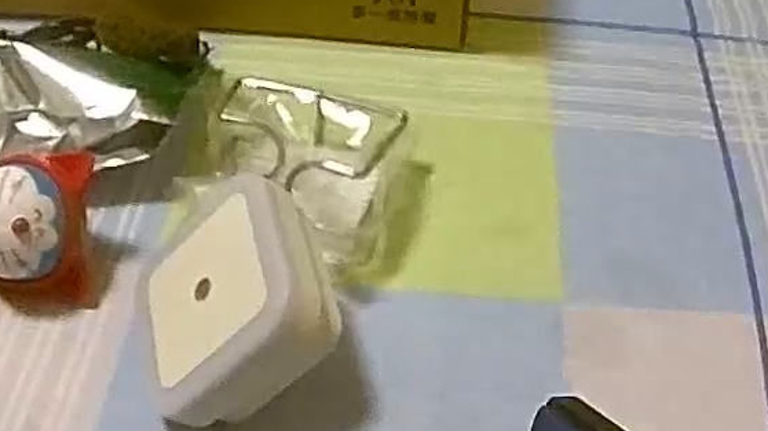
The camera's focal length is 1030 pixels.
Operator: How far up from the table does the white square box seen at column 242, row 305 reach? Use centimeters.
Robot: The white square box seen at column 242, row 305 rises 6.0 centimeters from the table.
